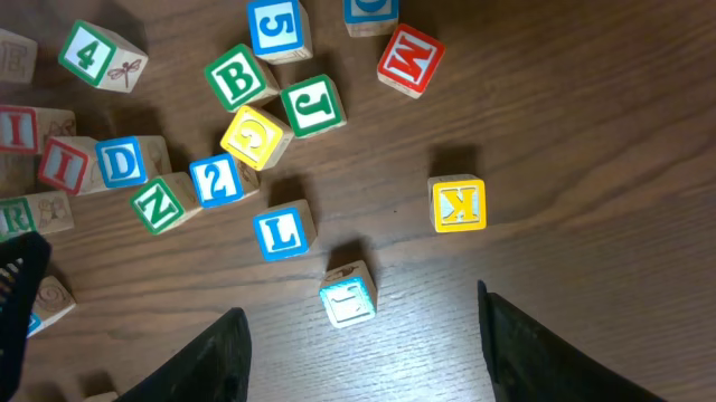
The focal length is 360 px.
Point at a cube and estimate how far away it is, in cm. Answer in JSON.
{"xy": [311, 99], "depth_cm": 21.2}
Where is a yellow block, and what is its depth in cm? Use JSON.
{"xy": [459, 195], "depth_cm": 21.4}
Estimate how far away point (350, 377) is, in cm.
27.5
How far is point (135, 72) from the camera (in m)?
0.244
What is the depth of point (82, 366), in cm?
29.5
